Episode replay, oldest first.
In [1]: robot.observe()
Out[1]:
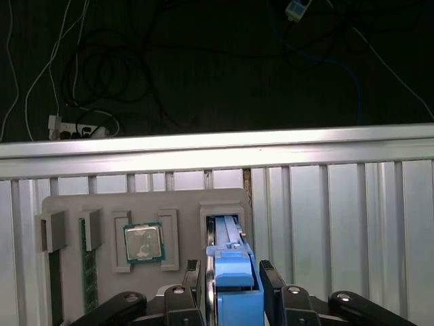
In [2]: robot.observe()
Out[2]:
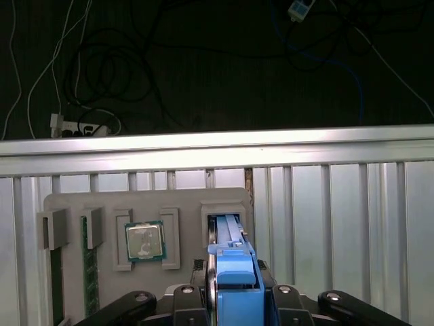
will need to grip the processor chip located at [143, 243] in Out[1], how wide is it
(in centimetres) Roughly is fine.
4 cm
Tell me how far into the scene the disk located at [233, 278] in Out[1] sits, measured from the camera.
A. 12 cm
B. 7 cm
A
